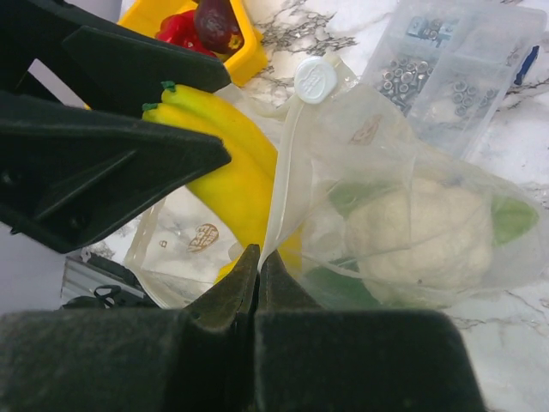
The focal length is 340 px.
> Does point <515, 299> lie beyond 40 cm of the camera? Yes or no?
No
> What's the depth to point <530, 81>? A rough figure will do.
32 cm
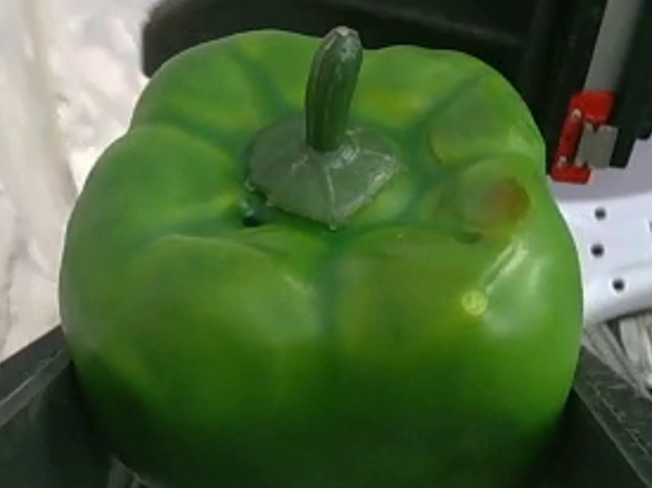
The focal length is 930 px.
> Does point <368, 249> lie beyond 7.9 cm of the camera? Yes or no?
Yes
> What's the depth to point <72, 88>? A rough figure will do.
45 cm
